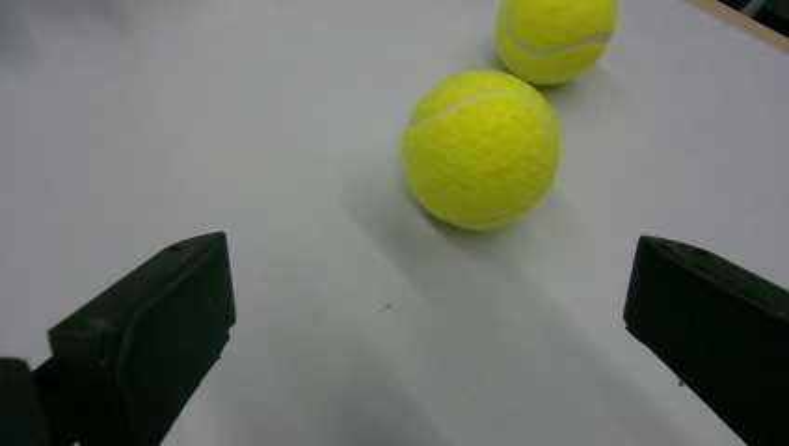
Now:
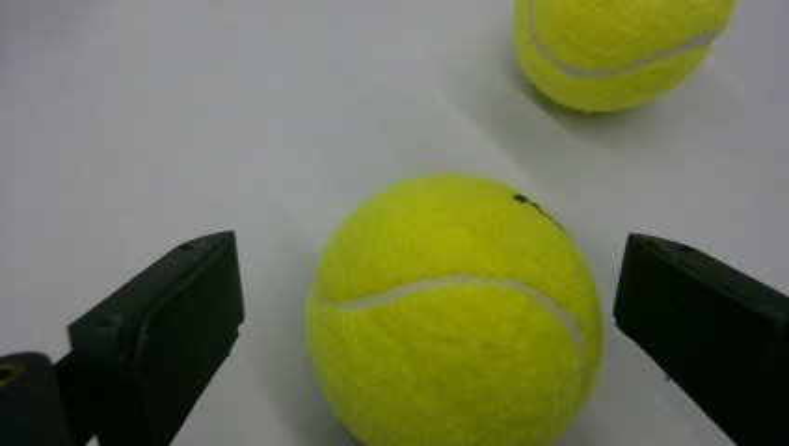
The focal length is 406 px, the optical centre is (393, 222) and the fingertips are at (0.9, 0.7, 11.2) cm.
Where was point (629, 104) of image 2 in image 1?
[565, 78]
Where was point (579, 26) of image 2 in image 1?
[537, 24]
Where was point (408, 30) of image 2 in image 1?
[424, 33]
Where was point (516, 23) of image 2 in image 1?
[497, 27]
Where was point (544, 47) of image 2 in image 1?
[516, 38]
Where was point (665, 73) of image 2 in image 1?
[583, 54]
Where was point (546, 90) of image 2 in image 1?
[515, 68]
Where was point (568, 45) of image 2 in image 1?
[531, 35]
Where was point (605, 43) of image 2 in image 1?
[551, 33]
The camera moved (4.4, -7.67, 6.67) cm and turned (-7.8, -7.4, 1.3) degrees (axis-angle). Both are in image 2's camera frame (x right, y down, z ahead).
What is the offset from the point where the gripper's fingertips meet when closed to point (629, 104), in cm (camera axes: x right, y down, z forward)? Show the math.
Match in image 1: (565, 78)
Lens distortion: small
With the camera's turn undone = (565, 78) rotated by (7.8, 7.4, -1.3) degrees = (640, -6)
Shift in y = -6 - 104 = -110 px
Pixels from centre = -6 - 222 = -228 px
Depth = (focal length · move down - pixels from centre · move ahead) / shift = (406 · (-7.67) - (-228) · 6.67) / (-110) = (-3114.02 - (-1520.76)) / (-110) = -1593.26 / (-110) = 14.5 cm
Right of the camera = (x - centre x) · depth / focal length = (629 - 393) · 14.5 / 406 = 8.4 cm
Down from the camera = (y - centre y) · depth / focal length = (104 - 222) · 14.5 / 406 = -4.2 cm
Offset = (right, down, depth) - fingertips = (8.4, -4.2, 14.5) - (0.9, 0.7, 11.2) = (7.5, -4.9, 3.3) cm
Between the fingers? no
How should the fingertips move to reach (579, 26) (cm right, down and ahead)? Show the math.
Match in image 1: (537, 24)
Lens distortion: small
With the camera's turn undone = (537, 24) rotated by (7.8, 7.4, -1.3) degrees = (609, -69)
Shift in y = -69 - 26 = -95 px
Pixels from centre = -69 - 222 = -291 px
Depth = (focal length · move down - pixels from centre · move ahead) / shift = (406 · (-7.67) - (-291) · 6.67) / (-95) = (-3114.02 - (-1940.97)) / (-95) = -1173.05 / (-95) = 12.3 cm
Right of the camera = (x - centre x) · depth / focal length = (579 - 393) · 12.3 / 406 = 5.6 cm
Down from the camera = (y - centre y) · depth / focal length = (26 - 222) · 12.3 / 406 = -5.9 cm
Offset = (right, down, depth) - fingertips = (5.6, -5.9, 12.3) - (0.9, 0.7, 11.2) = (4.7, -6.6, 1.1) cm
Between the fingers? no
